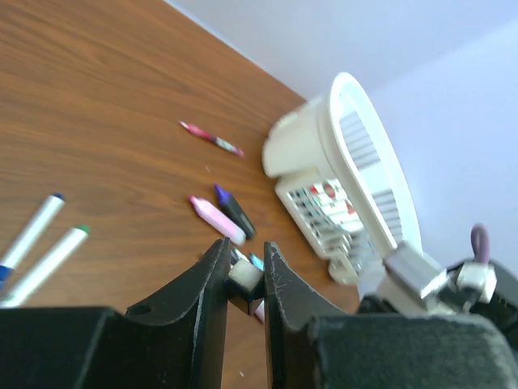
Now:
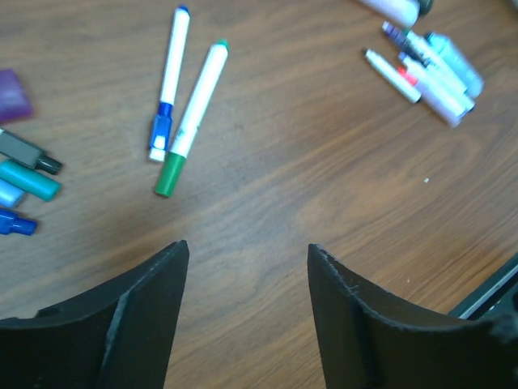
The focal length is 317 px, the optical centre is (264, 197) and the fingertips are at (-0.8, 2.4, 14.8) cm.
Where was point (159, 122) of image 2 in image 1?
out of view
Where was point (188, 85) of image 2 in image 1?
[36, 254]
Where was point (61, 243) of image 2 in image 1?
out of view
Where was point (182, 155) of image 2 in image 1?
out of view
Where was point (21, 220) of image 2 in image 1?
out of view
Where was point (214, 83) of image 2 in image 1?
[63, 258]
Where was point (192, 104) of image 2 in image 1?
[30, 272]
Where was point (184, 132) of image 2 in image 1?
[12, 297]
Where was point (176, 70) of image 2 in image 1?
[28, 241]
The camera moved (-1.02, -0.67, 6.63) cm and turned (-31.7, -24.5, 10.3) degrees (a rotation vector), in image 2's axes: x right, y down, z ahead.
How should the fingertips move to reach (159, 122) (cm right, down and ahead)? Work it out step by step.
In image 1: out of view, so can't triangulate
Depth ≈ 21.2 cm
Right of the camera = (x − centre x) × depth / focal length = (159 − 264) × 21.2 / 317 = -7.0 cm
Down from the camera = (y − centre y) × depth / focal length = (122 − 197) × 21.2 / 317 = -5.0 cm
Offset = (right, down, depth) − fingertips = (-7.0, -5.0, 21.2) − (-0.8, 2.4, 14.8) = (-6.2, -7.4, 6.4) cm
Between the fingers? no
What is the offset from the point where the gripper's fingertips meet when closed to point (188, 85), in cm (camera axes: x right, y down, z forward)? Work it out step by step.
In image 1: (36, 254)
Lens distortion: small, but there's too little parallax to triangulate reliably
Depth ≈ 23.1 cm
Right of the camera = (x − centre x) × depth / focal length = (188 − 264) × 23.1 / 317 = -5.5 cm
Down from the camera = (y − centre y) × depth / focal length = (85 − 197) × 23.1 / 317 = -8.2 cm
Offset = (right, down, depth) − fingertips = (-5.5, -8.2, 23.1) − (-0.8, 2.4, 14.8) = (-4.7, -10.6, 8.3) cm
Between the fingers? no
